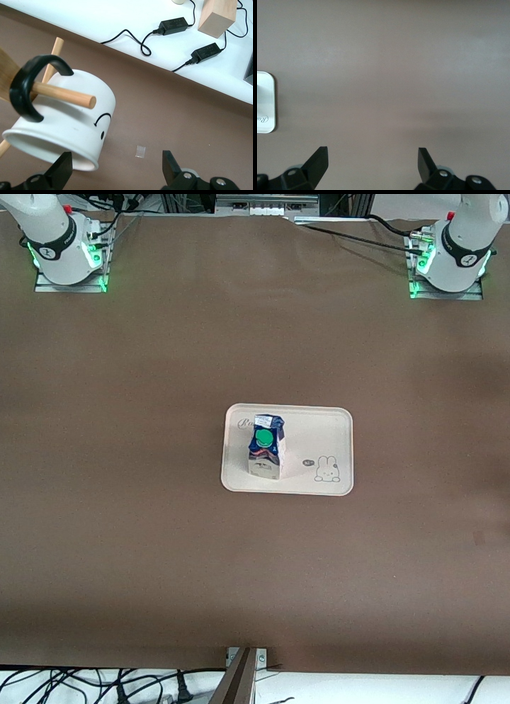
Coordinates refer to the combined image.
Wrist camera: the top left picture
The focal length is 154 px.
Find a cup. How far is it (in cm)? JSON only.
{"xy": [66, 122], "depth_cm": 13.1}
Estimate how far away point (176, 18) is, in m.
0.62
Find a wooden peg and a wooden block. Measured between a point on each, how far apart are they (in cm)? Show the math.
Wooden peg: at (65, 94), depth ≈ 10.9 cm
Wooden block: at (218, 17), depth ≈ 55.4 cm
Offset across the image ≈ 47.1 cm
Depth offset = 55.4 − 10.9 = 44.5 cm
Straight-line distance = √(offset across the image² + depth offset²) = √(47.1² + 44.5²) = 64.8 cm
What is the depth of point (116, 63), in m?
0.50
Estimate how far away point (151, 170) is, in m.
0.41
